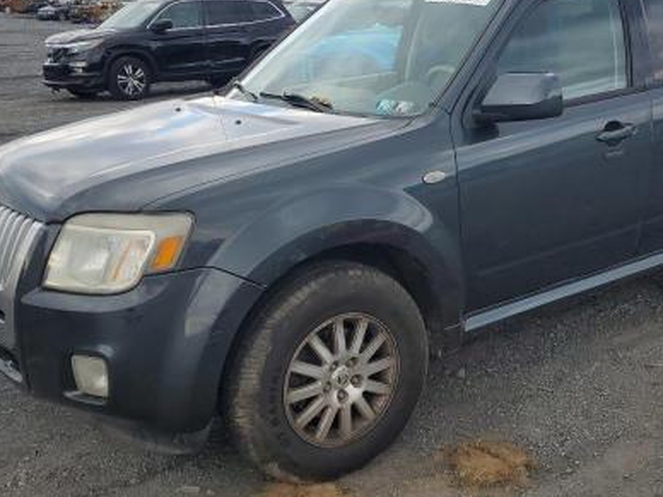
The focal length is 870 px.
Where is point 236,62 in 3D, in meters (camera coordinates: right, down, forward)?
(-1.70, -3.37, 15.82)

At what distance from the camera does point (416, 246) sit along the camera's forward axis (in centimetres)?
328

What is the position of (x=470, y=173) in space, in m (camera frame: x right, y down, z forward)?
(0.56, -0.30, 3.44)

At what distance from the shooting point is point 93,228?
2927mm

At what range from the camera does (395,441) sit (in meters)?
3.56

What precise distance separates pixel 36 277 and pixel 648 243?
2792 millimetres

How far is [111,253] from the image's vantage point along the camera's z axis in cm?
289

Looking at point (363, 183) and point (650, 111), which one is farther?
point (650, 111)

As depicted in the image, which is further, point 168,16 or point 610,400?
point 168,16

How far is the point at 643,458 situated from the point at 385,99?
70.7 inches

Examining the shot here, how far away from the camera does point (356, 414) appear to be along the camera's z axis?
3.31 metres

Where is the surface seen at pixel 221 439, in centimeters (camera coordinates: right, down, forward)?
(-45, 80, 370)

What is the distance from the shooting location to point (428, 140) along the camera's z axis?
3357 mm

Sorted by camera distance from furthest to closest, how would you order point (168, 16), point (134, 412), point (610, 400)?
1. point (168, 16)
2. point (610, 400)
3. point (134, 412)

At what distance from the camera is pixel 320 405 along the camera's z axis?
10.5 ft

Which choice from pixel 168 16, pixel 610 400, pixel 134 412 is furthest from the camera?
pixel 168 16

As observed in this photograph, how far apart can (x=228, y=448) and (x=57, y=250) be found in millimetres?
1153

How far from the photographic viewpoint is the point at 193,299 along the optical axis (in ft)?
9.39

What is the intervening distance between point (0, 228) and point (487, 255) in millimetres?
1852

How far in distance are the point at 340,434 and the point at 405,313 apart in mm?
511

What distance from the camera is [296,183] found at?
3.07 meters

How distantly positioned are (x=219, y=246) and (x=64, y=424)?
144 cm

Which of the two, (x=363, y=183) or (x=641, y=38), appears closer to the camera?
(x=363, y=183)
